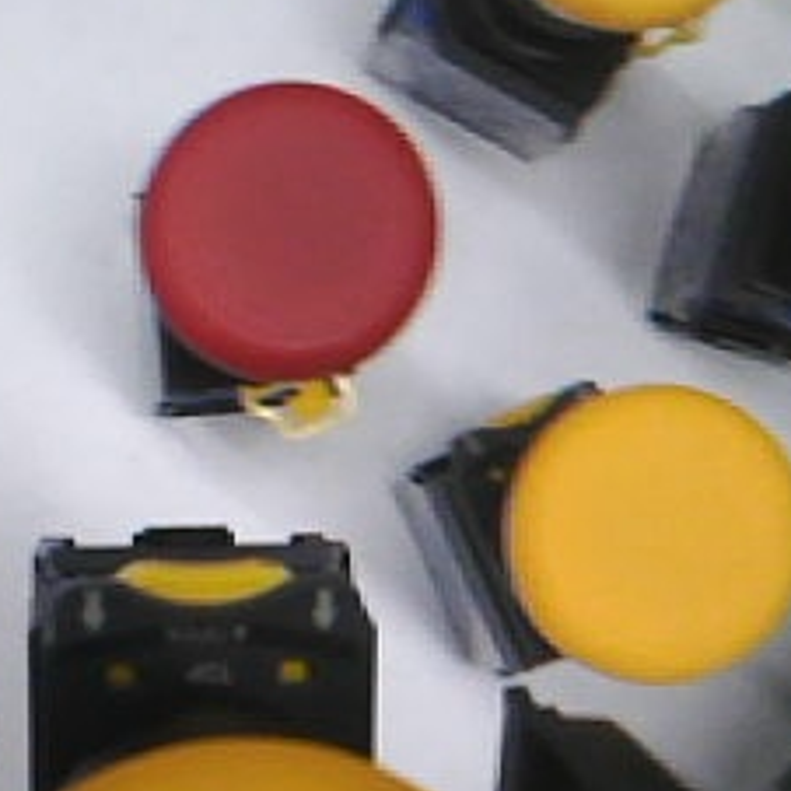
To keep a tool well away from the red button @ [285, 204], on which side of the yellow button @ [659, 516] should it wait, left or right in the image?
right
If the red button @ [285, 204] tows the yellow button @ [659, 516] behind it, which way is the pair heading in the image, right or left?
left
